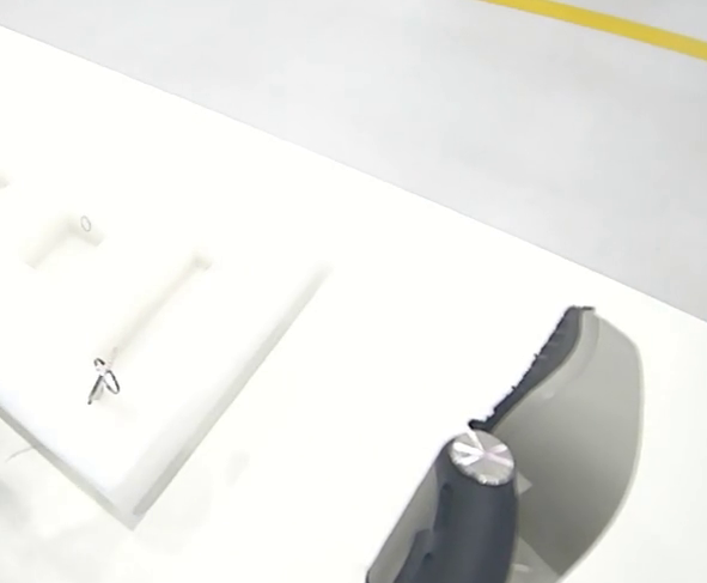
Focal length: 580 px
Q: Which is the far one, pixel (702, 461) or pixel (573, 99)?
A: Pixel (573, 99).
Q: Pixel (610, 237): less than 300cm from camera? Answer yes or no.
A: Yes.
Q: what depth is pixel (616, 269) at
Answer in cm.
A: Approx. 124.4cm.
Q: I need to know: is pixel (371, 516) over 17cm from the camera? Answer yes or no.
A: Yes.
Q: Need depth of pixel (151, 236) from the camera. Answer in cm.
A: Approx. 35.0cm.
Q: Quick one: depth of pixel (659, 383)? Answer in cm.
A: Approx. 36.0cm.
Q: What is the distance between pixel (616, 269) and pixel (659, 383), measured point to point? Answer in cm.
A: Approx. 94.6cm.
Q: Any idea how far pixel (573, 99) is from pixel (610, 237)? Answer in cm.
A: Approx. 44.9cm.
